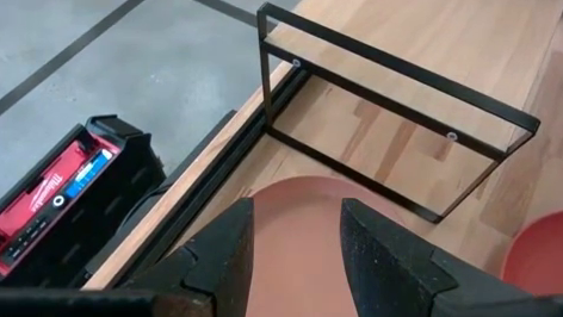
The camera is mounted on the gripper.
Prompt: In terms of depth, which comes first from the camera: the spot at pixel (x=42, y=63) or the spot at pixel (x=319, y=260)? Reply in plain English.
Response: The spot at pixel (x=319, y=260) is closer.

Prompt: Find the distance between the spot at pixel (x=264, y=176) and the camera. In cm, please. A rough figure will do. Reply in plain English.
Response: Roughly 42 cm from the viewpoint.

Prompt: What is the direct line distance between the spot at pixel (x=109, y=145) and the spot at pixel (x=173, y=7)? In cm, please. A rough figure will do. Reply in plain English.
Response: The distance is about 119 cm.

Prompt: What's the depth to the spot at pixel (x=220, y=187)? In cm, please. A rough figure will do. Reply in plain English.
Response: About 41 cm.

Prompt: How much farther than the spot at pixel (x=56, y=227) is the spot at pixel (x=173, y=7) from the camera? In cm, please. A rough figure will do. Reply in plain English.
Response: Approximately 103 cm.

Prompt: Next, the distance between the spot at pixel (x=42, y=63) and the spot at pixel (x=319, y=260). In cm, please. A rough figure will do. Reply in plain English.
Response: That's roughly 185 cm.

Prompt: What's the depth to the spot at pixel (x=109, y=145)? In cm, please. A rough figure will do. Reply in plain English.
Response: Close to 99 cm.

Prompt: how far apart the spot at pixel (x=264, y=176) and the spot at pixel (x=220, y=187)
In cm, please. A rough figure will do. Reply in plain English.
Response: Straight line: 5 cm.

